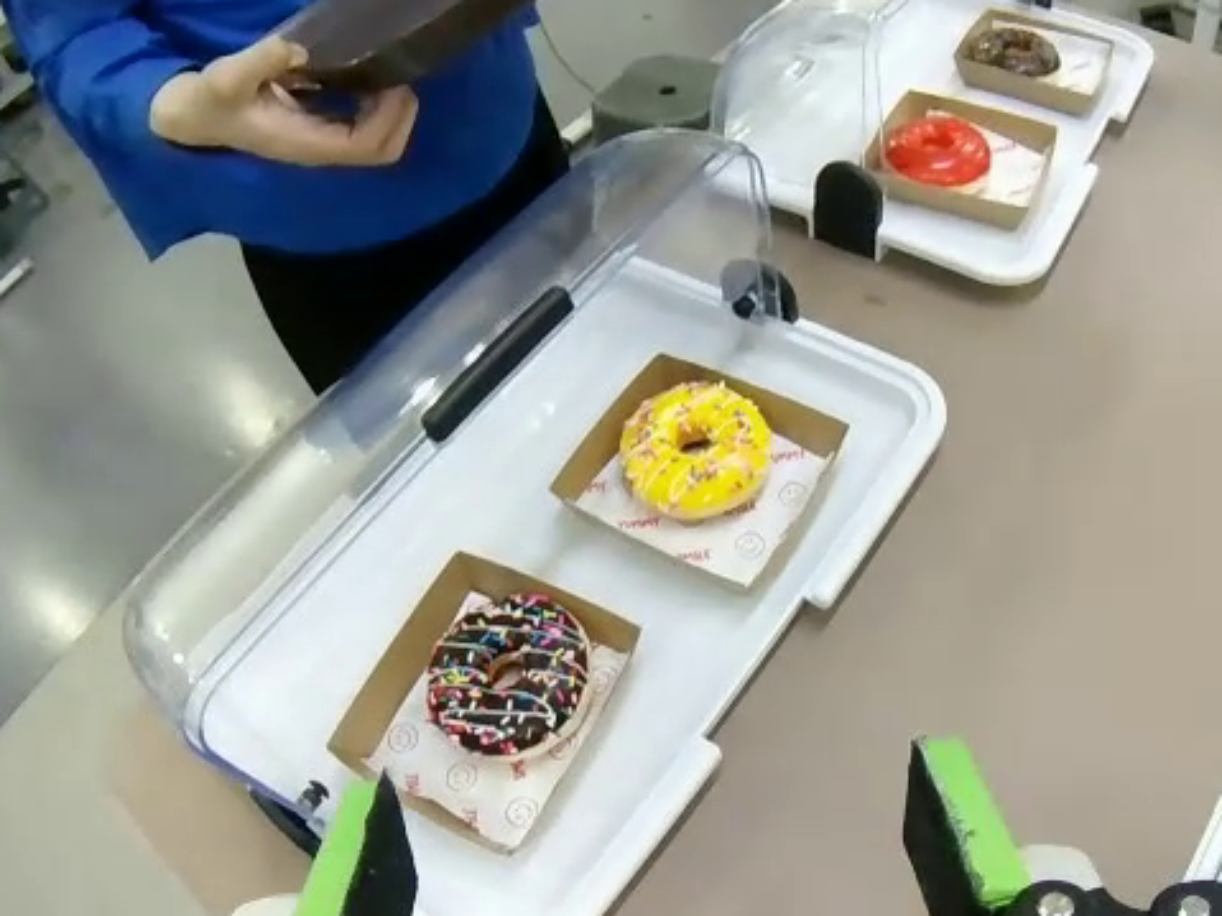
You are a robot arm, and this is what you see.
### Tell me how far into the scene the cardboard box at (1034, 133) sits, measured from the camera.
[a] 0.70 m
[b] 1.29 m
a

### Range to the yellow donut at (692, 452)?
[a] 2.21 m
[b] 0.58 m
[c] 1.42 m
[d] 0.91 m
b

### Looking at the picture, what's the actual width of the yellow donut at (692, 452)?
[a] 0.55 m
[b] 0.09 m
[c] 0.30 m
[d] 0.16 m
b

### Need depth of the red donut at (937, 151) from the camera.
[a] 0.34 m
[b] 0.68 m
b

